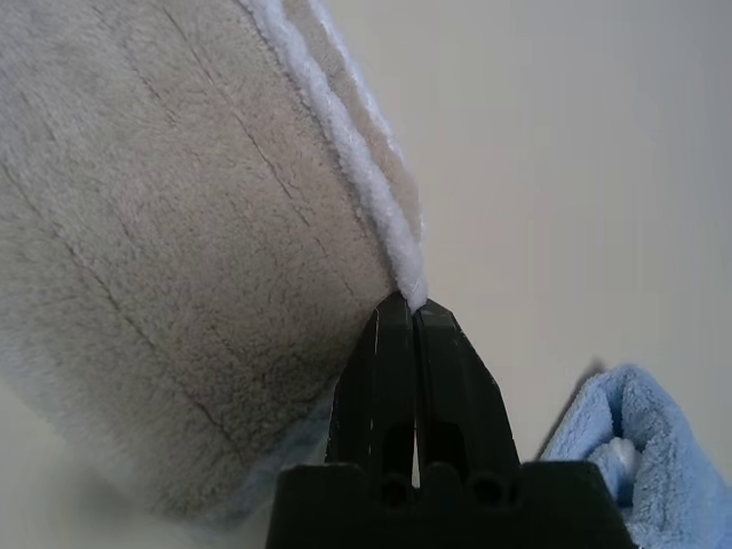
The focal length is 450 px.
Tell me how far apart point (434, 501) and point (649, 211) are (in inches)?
11.75

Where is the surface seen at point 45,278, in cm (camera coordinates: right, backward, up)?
(-7.3, -10.3, -0.1)

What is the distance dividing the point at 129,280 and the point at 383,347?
64 mm

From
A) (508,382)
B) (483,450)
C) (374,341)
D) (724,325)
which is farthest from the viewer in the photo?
(724,325)

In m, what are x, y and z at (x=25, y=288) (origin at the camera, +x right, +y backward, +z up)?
(-0.080, -0.105, -0.003)

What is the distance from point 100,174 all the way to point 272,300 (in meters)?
0.05

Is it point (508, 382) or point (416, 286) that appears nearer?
point (416, 286)

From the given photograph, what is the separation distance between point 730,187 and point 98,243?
1.576ft

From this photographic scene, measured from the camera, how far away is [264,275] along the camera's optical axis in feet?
0.41

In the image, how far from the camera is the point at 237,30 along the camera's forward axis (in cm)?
12.3

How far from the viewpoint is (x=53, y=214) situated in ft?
0.34

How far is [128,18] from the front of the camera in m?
0.12

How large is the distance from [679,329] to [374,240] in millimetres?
261

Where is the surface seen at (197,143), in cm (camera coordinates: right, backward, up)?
(-4.3, -11.8, 3.5)

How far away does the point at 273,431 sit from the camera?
120mm

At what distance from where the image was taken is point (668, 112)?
0.33 metres

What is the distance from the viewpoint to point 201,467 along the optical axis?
0.366 ft

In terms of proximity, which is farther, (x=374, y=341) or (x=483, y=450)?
(x=374, y=341)

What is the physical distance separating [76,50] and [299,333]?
93 mm

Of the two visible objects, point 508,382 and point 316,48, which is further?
point 508,382

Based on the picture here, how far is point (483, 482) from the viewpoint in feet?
0.22

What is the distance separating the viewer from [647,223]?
11.27 inches

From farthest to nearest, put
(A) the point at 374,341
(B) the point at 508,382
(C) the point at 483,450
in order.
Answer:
1. (B) the point at 508,382
2. (A) the point at 374,341
3. (C) the point at 483,450
